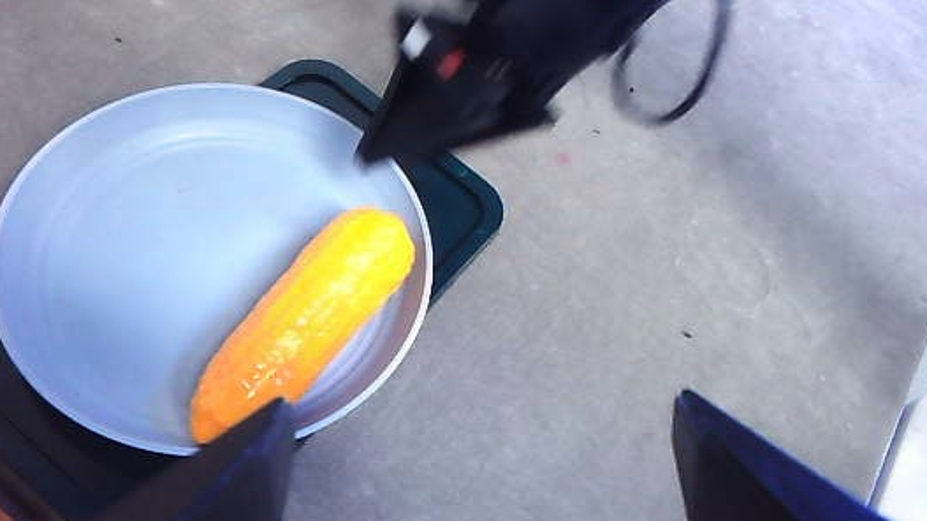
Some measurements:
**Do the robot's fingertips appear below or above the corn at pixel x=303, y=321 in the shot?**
below

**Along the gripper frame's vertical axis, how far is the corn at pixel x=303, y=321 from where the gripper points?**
down by 9.5 cm

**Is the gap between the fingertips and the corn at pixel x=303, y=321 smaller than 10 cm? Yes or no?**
no

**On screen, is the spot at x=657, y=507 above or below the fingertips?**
below

